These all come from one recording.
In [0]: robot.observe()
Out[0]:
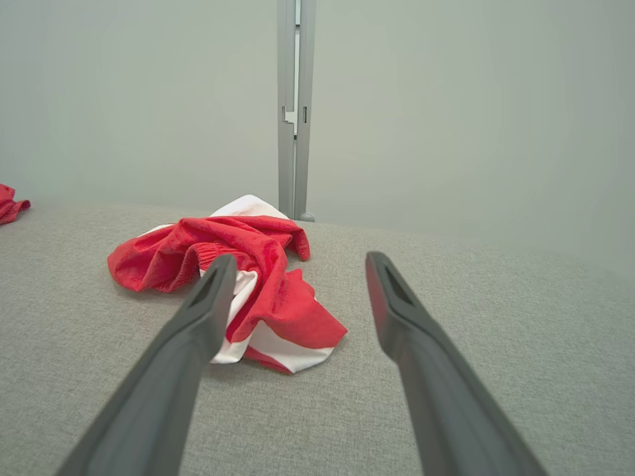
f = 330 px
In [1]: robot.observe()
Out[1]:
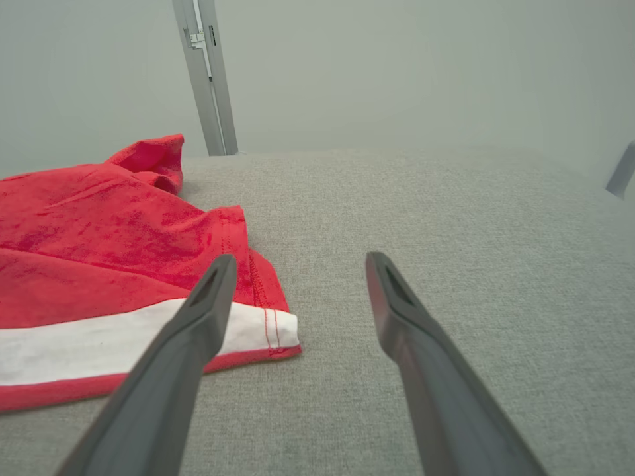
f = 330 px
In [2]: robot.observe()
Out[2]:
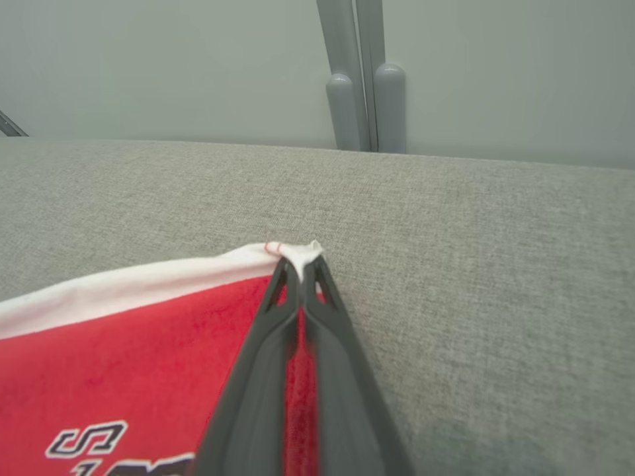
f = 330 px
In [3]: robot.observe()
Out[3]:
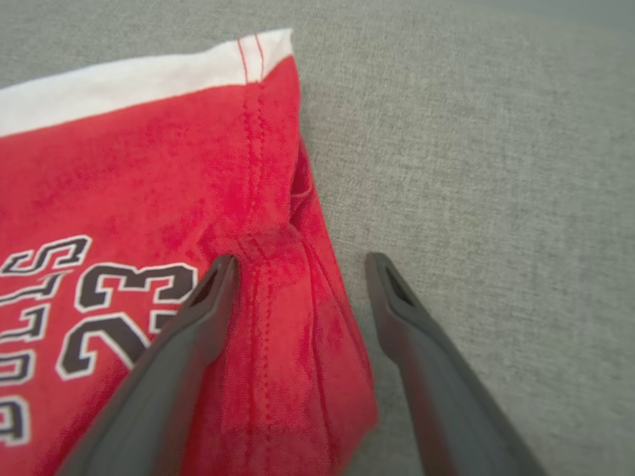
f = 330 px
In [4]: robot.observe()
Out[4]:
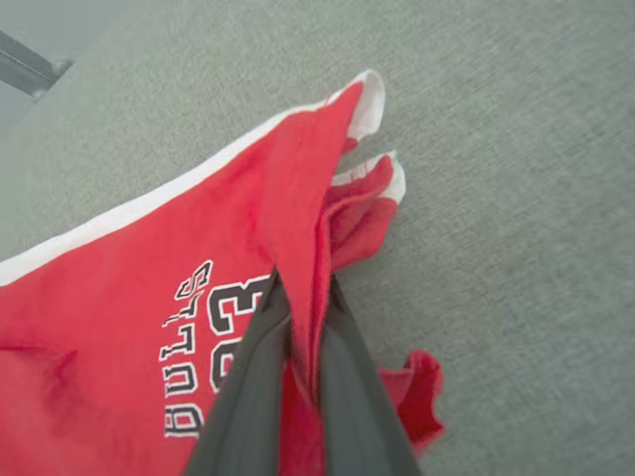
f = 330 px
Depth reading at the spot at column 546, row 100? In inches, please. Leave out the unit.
5.1
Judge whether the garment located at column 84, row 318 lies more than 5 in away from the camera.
yes
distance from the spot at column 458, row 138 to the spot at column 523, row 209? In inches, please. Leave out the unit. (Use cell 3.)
1.3
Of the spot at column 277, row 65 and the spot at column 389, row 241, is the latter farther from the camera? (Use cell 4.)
no
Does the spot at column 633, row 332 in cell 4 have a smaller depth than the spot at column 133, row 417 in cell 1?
no
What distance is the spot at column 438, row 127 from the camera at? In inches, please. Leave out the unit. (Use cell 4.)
5.5
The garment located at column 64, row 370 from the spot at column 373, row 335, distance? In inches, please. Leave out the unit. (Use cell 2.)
4.7
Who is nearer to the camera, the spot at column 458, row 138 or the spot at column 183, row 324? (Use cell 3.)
spot at column 183, row 324
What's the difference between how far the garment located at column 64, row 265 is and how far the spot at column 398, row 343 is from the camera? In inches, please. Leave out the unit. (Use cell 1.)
4.3
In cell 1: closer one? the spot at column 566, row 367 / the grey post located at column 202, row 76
spot at column 566, row 367
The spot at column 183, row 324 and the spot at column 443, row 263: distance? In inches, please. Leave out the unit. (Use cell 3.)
3.1
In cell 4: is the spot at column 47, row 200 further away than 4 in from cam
yes
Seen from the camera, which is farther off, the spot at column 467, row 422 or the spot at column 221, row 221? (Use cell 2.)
spot at column 221, row 221
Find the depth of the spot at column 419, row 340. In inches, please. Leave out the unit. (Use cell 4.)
4.9
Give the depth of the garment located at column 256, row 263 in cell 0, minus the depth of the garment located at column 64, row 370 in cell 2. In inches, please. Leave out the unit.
5.5
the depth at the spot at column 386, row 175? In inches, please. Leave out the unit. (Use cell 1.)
14.5
